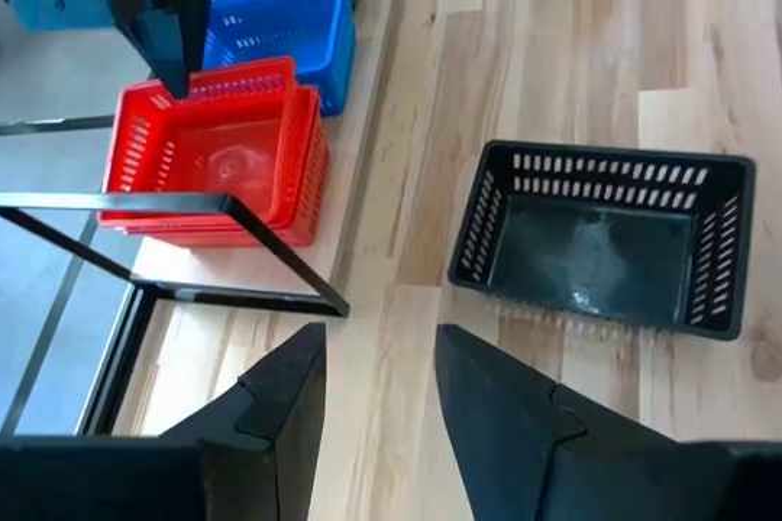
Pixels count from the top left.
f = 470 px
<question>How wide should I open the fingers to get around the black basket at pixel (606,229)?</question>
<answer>11.1 cm</answer>
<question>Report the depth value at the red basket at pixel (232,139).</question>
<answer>38.0 cm</answer>
